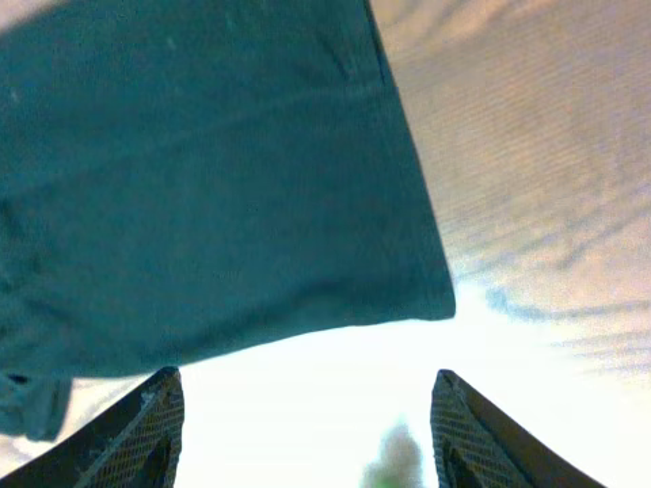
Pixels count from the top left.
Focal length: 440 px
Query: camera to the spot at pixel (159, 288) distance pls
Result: 37.4 cm
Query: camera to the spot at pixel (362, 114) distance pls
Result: 31.8 cm
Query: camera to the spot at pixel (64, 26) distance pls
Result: 32.9 cm
